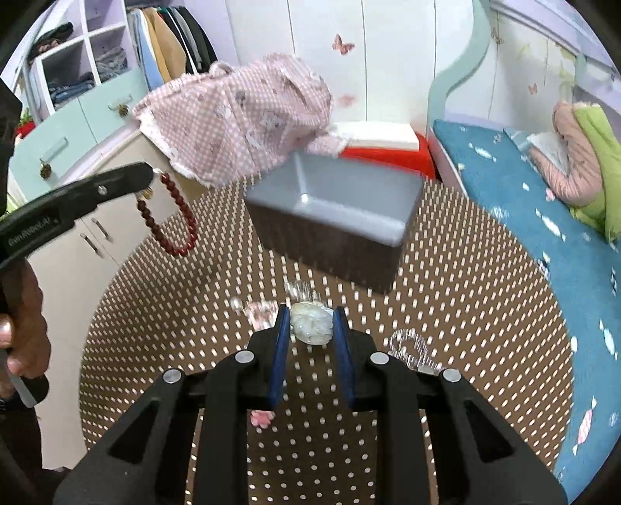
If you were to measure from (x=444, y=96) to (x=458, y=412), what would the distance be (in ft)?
5.019

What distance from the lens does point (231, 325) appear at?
0.659ft

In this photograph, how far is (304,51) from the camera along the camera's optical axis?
1.001m

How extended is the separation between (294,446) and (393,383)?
0.399 ft

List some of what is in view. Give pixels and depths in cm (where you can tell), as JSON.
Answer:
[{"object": "pale green-white carved pendant", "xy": [311, 329], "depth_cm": 12.1}, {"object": "small pink charm", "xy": [261, 418], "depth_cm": 14.3}, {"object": "blue bed", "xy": [543, 218]}, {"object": "silver chain", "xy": [411, 348]}, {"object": "open grey box", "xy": [330, 249], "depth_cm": 19.4}, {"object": "brown polka-dot table", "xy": [466, 311], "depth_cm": 17.9}]

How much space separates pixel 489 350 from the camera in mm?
148

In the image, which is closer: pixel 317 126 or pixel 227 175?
pixel 227 175

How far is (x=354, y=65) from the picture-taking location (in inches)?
40.29

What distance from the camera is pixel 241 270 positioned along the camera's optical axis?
0.241 m

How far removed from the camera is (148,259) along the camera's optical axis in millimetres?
273

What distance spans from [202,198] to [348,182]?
0.770 ft

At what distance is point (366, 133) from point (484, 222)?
109.9 centimetres

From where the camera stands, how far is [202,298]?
223mm

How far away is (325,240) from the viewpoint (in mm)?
188

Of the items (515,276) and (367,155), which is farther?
(367,155)

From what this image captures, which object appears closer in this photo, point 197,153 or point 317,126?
point 197,153

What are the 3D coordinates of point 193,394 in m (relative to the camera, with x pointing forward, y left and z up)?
(0.062, 0.038, -0.046)

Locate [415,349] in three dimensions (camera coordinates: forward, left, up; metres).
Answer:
(0.165, -0.083, -0.076)
